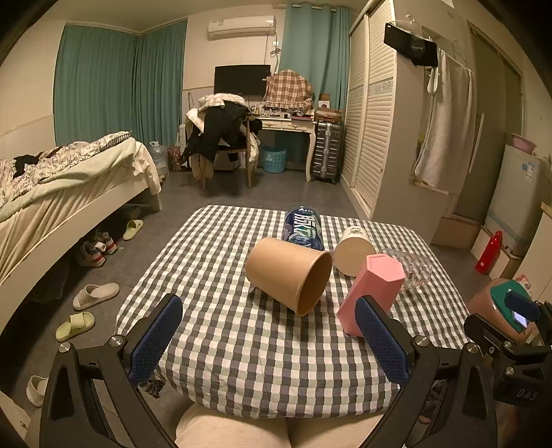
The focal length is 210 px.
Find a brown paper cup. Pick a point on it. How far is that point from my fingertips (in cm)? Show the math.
Where the fingertips would meet: pixel (267, 291), depth ≈ 13.1 cm
Brown paper cup: pixel (289, 273), depth ≈ 22.9 cm
Ahead = object depth - fingertip depth = 22.9 - 13.1 = 9.8 cm
Right of the fingertips ≈ 2.5 cm
Down from the fingertips ≈ 0.6 cm
Straight-line distance = sqrt(ahead^2 + right^2 + down^2) = sqrt(9.8^2 + 2.5^2 + 0.6^2) = 10.1 cm
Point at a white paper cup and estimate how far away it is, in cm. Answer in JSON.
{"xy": [353, 249], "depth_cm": 31.4}
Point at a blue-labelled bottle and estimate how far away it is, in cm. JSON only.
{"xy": [304, 227], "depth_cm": 33.1}
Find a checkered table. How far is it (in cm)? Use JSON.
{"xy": [241, 344], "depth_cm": 22.0}
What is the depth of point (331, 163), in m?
2.239
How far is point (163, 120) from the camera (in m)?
2.650
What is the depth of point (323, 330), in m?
0.242
